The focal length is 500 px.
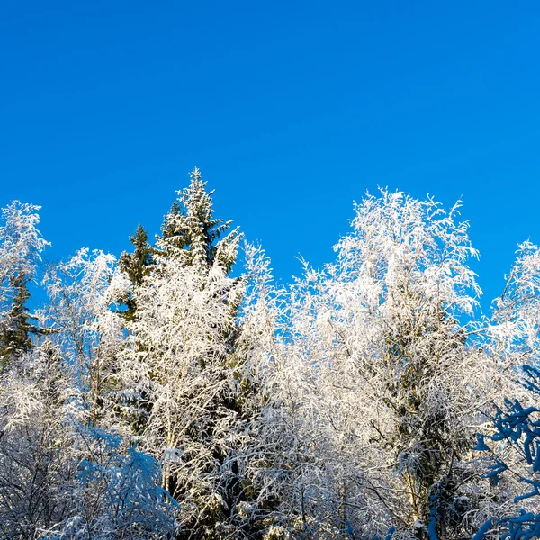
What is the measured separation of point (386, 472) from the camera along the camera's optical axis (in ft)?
24.3

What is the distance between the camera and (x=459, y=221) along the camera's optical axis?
8.23 metres

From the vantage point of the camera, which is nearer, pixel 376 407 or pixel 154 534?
pixel 154 534

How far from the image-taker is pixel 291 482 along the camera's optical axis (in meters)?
7.18

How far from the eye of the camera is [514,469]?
278 inches

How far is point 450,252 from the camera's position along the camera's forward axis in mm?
8008

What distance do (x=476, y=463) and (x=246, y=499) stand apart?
230 inches

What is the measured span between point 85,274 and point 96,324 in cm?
112

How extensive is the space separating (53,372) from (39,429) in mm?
1408

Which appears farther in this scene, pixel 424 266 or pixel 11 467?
pixel 11 467

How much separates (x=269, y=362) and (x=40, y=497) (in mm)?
5144

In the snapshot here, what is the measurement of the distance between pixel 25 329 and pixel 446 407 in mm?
15444

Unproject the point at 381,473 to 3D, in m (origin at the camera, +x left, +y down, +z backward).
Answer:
(-1.64, 3.01, -7.37)

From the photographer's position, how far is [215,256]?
1428cm

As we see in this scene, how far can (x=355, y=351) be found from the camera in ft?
25.3

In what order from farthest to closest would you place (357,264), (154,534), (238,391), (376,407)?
(238,391) → (357,264) → (376,407) → (154,534)

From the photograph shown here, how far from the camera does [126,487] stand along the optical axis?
19.6 feet

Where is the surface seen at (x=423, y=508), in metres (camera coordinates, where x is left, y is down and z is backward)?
(-2.20, 3.42, -7.15)

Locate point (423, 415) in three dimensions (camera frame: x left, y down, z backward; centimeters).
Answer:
(-222, 211, -723)

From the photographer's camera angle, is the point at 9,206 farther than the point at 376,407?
Yes

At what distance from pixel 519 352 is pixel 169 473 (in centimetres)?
658

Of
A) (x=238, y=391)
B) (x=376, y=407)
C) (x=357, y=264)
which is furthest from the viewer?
(x=238, y=391)

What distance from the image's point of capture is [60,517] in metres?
9.14
